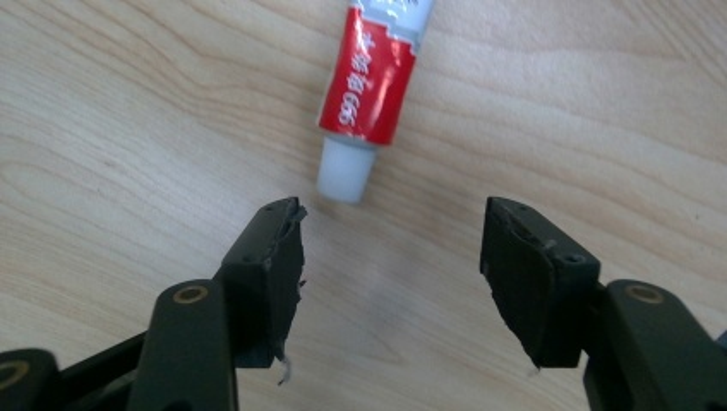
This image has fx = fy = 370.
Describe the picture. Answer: A red and white tube with a white cap lies on a light wood-grain surface, with two black gripper fingers open below it.
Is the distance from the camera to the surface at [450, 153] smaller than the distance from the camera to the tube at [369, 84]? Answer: No.
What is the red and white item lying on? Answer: A wooden surface
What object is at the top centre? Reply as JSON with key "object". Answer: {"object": "tube"}
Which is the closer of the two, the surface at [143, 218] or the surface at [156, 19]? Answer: surface at [156, 19]
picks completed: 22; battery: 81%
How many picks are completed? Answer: 22 picks
